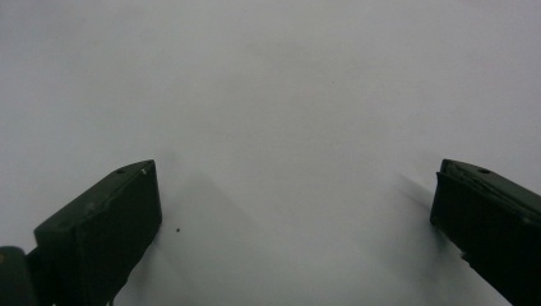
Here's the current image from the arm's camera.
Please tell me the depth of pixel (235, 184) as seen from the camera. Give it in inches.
4.0
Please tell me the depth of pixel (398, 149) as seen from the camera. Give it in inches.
4.2
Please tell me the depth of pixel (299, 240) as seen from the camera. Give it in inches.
3.7
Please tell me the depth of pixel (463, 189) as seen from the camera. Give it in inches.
2.8
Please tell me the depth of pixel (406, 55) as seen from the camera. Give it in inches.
5.0
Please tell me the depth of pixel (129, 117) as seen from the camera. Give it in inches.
4.5
